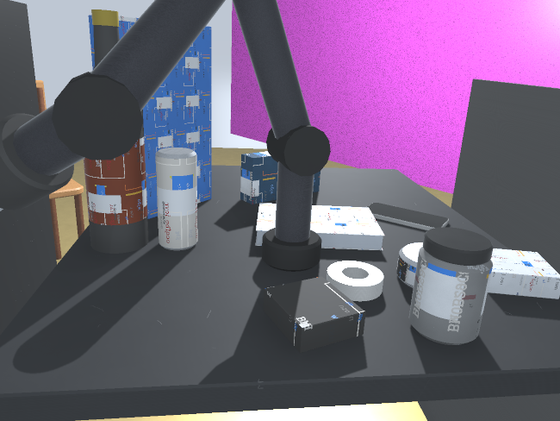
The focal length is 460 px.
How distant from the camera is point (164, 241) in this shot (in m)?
0.63

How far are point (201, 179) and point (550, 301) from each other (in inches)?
22.40

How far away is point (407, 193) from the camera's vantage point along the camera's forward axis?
0.95 m

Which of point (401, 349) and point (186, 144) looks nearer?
point (401, 349)

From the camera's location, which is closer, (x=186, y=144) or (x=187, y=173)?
(x=187, y=173)

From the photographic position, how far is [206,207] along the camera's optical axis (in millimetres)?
811

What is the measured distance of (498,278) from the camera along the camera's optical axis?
0.55 metres

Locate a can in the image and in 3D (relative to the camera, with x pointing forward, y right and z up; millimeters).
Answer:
(177,197), at (606, -135, 16)

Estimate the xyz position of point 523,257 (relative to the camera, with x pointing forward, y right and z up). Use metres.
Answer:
(0.590, 0.319, -0.062)

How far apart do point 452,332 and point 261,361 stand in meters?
0.19

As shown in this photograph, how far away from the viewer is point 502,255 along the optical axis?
0.59 metres

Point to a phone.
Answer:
(407, 216)

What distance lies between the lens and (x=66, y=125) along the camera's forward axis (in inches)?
12.92

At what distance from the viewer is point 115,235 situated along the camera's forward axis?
0.61 metres

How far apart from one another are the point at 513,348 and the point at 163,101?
0.58 meters

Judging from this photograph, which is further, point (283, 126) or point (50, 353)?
point (283, 126)

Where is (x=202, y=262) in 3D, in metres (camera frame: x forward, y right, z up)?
(0.601, -0.102, -0.068)

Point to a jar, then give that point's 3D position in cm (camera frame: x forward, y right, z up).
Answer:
(451,285), at (42.4, 16.0, -7.0)

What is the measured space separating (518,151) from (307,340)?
0.74 metres

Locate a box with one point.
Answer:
(524, 274)

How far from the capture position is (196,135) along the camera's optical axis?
78.9cm
